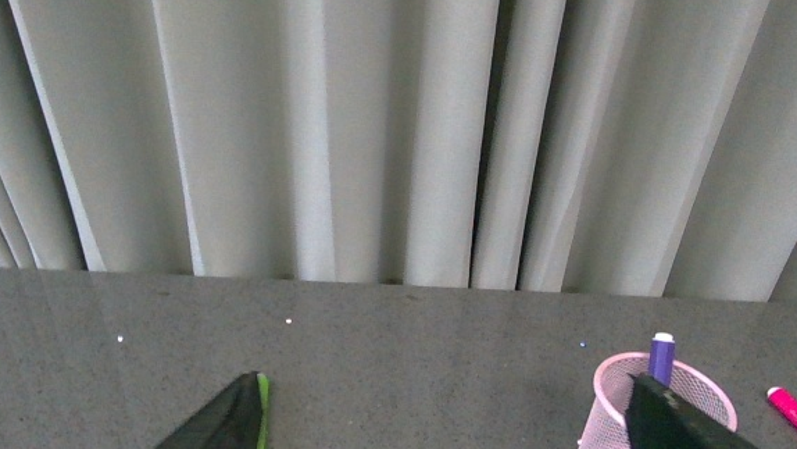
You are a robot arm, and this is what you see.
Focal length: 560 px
With the gripper as reference, the purple pen near (663, 341) sits to the right.
In the gripper's forward direction, the gap from the tips to the purple pen near (663, 341) measures 0.238 meters.
